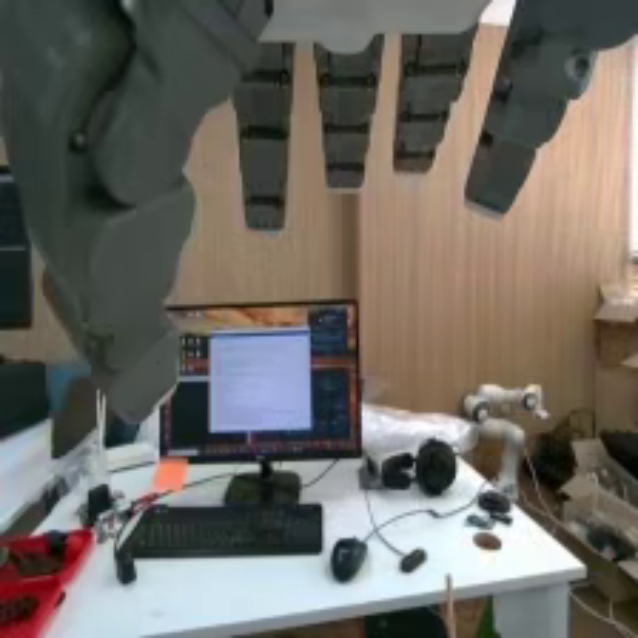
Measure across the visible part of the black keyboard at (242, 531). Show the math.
Real size ≈ 41.9 cm
Opposite edges: (135, 531), (320, 531)
Size in pixels = 320 - 135 = 185 px
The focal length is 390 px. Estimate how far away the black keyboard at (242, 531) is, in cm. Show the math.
Distance from the camera = focal length * real size / size in pixels = 390 * 41.9 / 185 = 88.3 cm
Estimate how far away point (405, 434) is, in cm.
112.4
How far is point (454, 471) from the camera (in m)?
1.022
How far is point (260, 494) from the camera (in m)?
1.022
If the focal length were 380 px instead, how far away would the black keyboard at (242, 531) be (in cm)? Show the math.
Distance from the camera = focal length * real size / size in pixels = 380 * 41.9 / 185 = 86.1 cm
